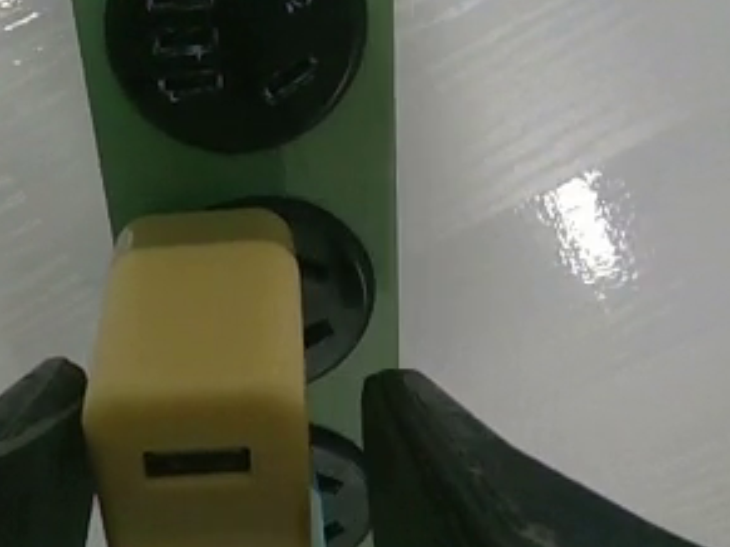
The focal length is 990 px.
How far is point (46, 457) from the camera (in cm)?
10.9
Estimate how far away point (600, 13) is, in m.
0.171
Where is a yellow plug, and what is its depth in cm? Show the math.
Pixel: (194, 420)
Opposite edges: (83, 426), (304, 414)
Apparent size = sqrt((304 - 83)^2 + (426 - 414)^2) = 221 px
Real size: about 2.6 cm
Distance from the camera = focal length * real size / apparent size = 990 * 2.6 / 221 = 11.6 cm
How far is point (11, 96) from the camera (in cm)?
17.2
